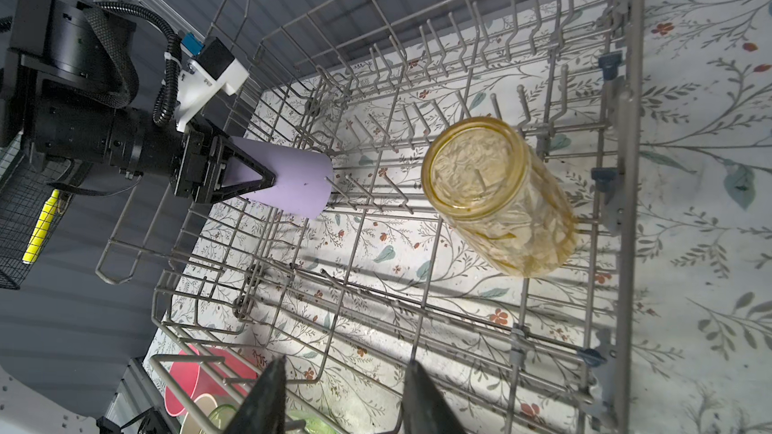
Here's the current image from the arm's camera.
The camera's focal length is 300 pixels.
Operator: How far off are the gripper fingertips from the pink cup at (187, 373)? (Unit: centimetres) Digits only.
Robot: 44.5
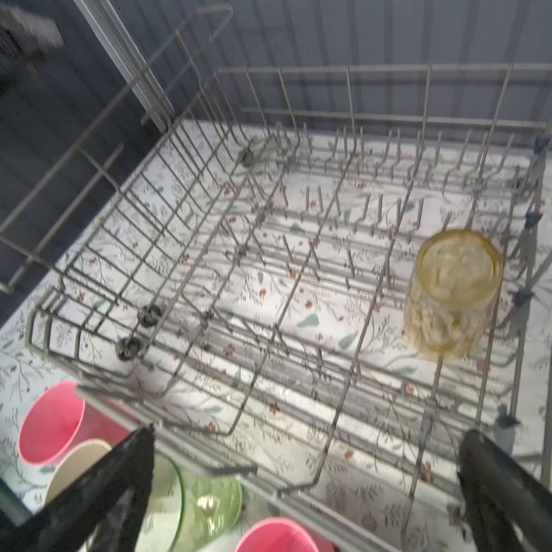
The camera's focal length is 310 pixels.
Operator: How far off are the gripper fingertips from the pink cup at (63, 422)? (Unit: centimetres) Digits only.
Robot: 42.6
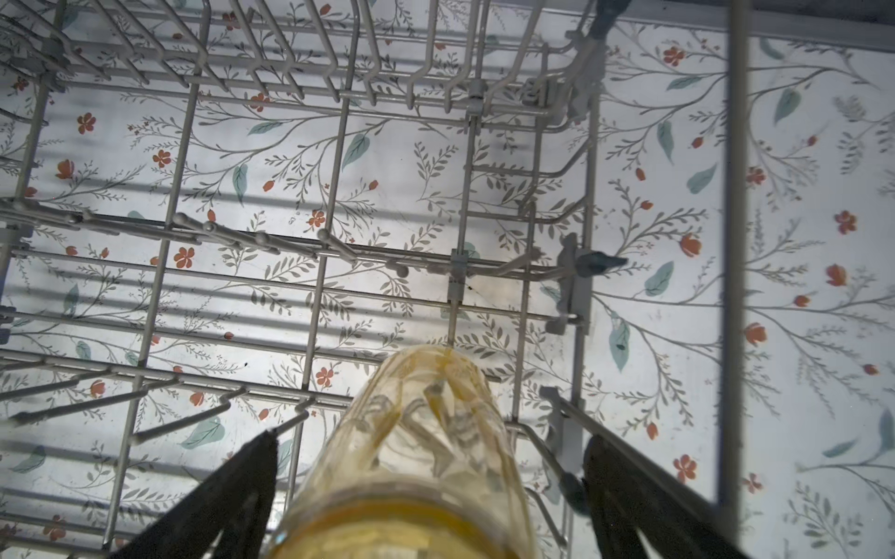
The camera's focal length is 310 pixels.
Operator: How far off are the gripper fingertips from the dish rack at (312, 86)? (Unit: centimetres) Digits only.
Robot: 26.7
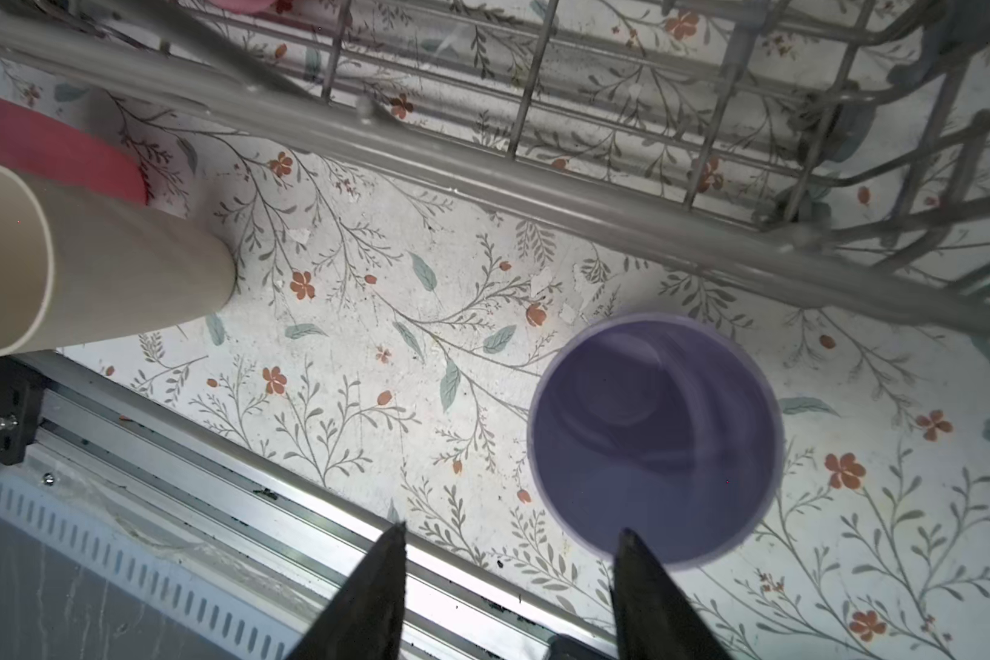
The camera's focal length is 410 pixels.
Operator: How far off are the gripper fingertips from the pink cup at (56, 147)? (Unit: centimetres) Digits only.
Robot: 32.5
